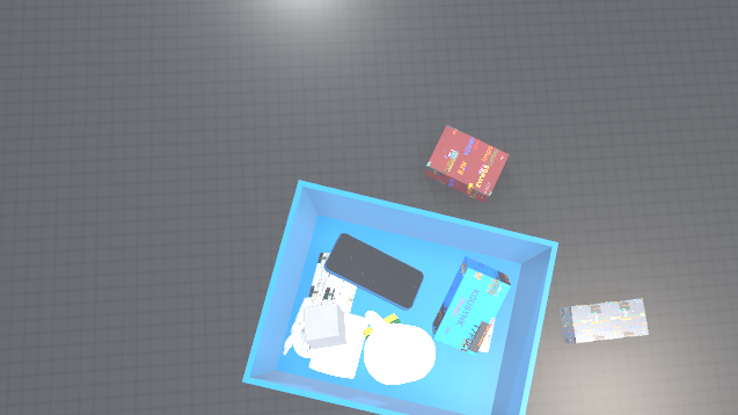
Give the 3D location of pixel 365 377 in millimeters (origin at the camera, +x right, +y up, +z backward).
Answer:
(-6, -297, -1105)

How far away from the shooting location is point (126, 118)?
1216mm

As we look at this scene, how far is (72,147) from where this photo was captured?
3.961ft

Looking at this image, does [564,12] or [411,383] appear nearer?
[411,383]

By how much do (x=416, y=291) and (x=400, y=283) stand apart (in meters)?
0.031

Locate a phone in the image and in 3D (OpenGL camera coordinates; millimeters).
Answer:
[374, 271], at (10, -107, -1047)

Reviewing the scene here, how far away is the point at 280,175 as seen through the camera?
1.187m

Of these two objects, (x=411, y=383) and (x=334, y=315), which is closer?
(x=334, y=315)

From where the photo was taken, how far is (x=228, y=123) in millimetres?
1210

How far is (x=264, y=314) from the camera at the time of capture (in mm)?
917

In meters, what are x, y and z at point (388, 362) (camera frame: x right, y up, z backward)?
(0.030, -0.238, -0.967)

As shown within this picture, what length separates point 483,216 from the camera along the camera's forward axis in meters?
1.162

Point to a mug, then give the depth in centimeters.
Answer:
(397, 351), 96.7 centimeters

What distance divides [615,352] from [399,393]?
1.307ft

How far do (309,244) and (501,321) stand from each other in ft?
1.221

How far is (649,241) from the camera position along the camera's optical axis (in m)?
1.143

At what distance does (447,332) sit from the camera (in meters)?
0.998

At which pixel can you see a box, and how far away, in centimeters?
(604, 321), 104.4 centimeters

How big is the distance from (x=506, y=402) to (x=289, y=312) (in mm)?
398
